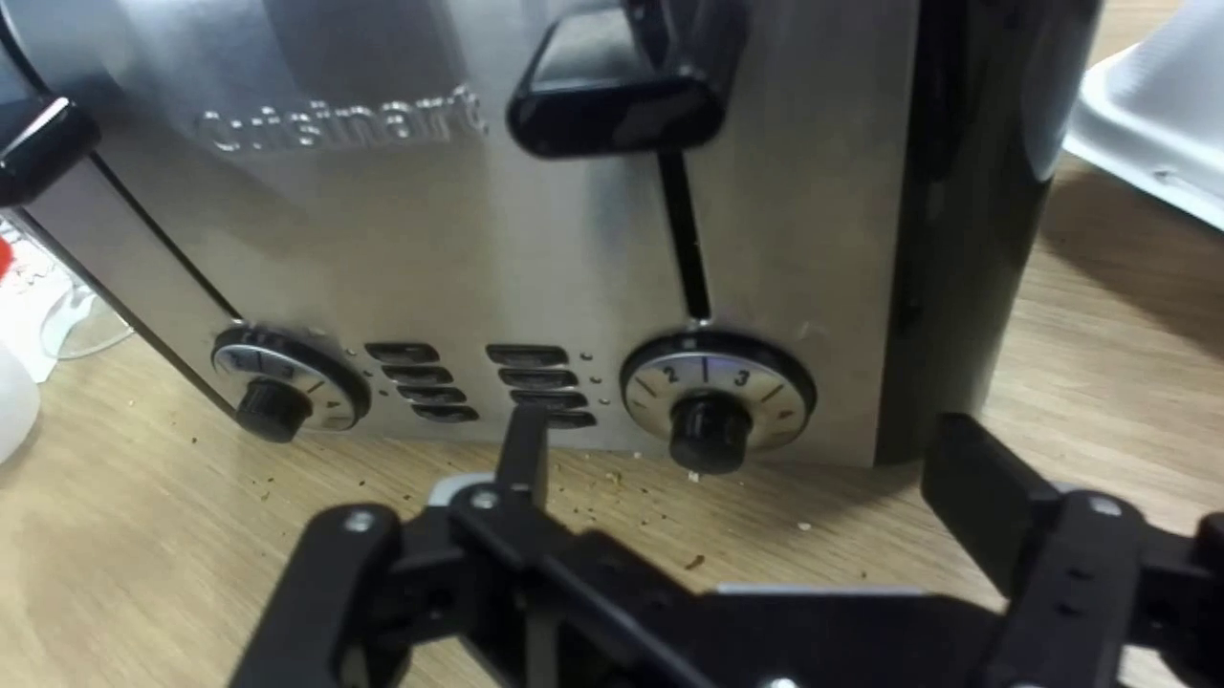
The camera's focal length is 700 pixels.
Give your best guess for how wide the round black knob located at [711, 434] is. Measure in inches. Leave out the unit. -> 0.8
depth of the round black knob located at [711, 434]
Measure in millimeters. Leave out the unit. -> 174
